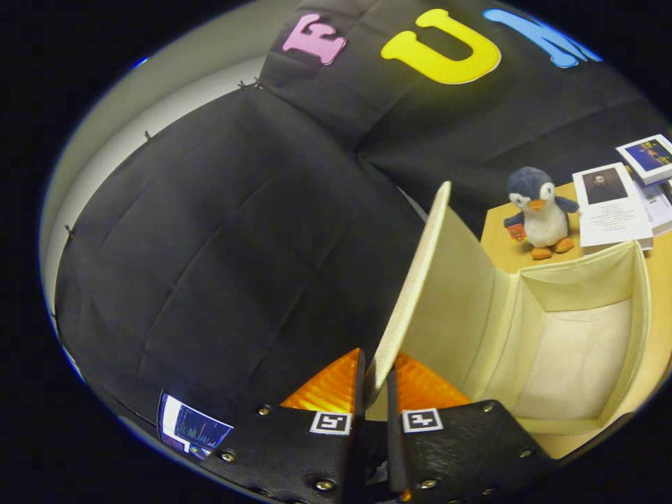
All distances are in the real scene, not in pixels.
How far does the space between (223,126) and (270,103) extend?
8.88 inches

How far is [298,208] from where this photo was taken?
0.71m

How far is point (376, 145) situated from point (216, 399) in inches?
45.29

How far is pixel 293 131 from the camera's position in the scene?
0.72 meters

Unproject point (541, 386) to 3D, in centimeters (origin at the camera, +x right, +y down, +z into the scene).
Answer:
(32.1, 25.5, 19.1)

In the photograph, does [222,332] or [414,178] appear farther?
[414,178]

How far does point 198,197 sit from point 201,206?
32 millimetres

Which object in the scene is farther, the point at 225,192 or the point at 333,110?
the point at 333,110

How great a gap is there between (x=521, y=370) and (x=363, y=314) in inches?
23.06

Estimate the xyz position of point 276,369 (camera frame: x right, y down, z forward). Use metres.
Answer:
(-0.194, 0.396, 0.593)

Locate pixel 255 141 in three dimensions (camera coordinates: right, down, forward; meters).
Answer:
(-0.287, -0.420, 0.657)

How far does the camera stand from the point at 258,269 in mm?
627

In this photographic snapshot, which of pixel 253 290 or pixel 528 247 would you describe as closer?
pixel 528 247

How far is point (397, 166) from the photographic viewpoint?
845 mm

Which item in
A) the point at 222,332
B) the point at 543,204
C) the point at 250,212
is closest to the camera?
the point at 543,204

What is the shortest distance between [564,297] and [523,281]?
3.69 inches

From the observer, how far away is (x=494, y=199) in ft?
2.28

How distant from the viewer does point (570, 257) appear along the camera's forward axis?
296mm

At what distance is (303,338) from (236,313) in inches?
8.61

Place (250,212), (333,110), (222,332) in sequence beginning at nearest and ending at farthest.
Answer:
(222,332) < (250,212) < (333,110)

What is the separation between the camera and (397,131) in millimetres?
705

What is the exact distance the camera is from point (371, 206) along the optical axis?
0.84 metres

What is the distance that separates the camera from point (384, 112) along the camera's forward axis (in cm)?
65.8
